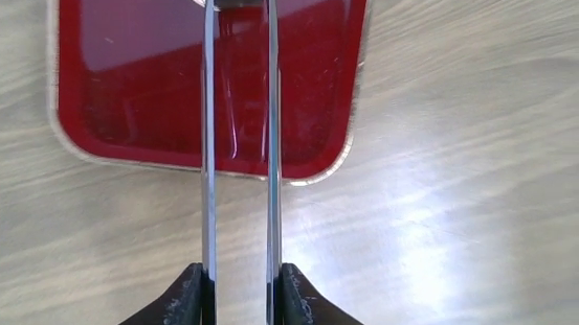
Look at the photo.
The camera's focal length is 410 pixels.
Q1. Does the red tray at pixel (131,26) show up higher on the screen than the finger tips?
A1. Yes.

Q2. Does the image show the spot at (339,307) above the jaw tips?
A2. No.

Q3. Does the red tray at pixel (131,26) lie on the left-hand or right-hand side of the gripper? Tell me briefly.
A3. Should be left.

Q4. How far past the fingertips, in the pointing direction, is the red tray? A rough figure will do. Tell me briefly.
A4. Estimated 15 cm.

